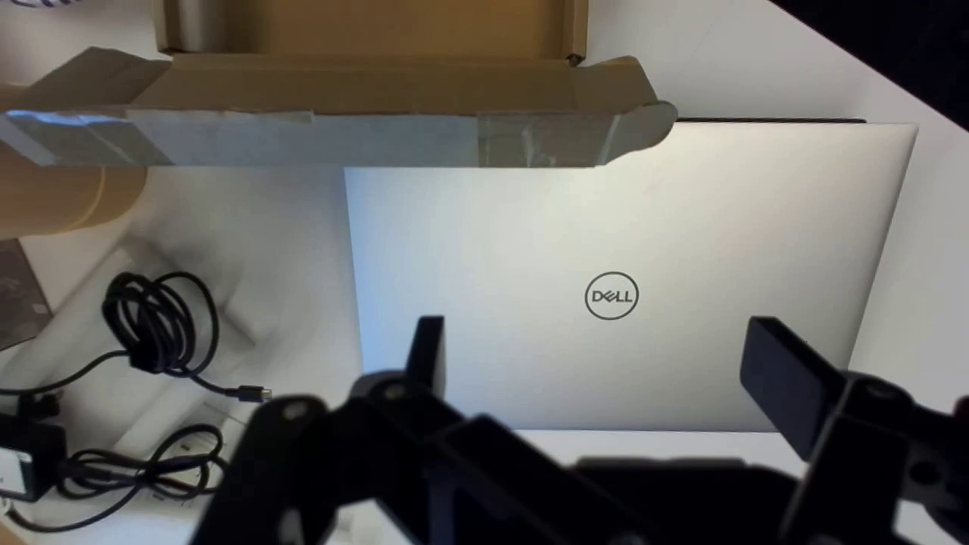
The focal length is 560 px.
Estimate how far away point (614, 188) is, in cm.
34.7
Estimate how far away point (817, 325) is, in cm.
36.8
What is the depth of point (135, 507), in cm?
44.1
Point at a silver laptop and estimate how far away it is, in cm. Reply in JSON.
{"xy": [629, 242], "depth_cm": 35.7}
